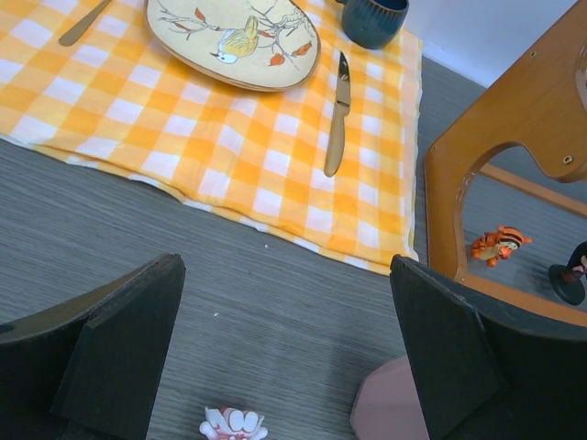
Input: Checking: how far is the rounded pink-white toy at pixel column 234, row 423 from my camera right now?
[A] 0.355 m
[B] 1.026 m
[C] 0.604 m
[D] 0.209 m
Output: [D] 0.209 m
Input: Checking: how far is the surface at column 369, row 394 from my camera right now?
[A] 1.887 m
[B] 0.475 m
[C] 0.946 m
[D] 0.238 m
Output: [D] 0.238 m
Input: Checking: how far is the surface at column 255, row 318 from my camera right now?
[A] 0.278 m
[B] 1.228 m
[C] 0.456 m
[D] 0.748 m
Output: [A] 0.278 m
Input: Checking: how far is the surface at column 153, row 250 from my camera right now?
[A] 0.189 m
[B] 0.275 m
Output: [B] 0.275 m
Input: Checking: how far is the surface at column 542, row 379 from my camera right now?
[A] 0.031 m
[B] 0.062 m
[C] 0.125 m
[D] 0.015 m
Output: [B] 0.062 m
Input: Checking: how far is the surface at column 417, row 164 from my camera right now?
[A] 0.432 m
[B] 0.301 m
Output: [A] 0.432 m
